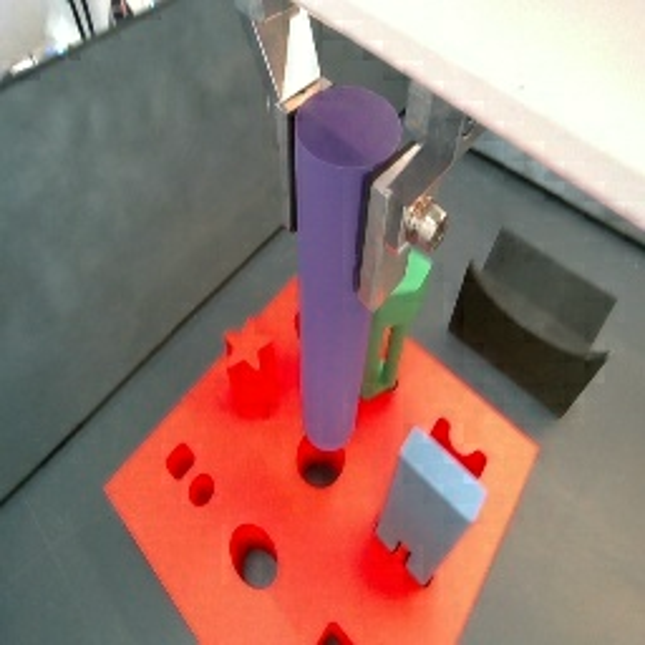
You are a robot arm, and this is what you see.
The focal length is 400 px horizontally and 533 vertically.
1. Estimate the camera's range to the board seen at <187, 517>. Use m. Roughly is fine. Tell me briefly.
Looks like 0.28 metres.
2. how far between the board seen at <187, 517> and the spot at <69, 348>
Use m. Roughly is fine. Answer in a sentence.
I'd say 0.18 metres.
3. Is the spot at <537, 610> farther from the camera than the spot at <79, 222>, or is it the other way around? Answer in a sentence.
I think the spot at <79, 222>.
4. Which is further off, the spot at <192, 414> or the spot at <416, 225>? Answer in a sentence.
My answer is the spot at <192, 414>.
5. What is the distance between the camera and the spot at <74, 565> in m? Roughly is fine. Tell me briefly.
0.31 metres.
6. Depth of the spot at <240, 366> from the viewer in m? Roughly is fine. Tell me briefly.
Estimated at 0.28 metres.
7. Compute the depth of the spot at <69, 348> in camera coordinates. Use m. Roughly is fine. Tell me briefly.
Roughly 0.35 metres.
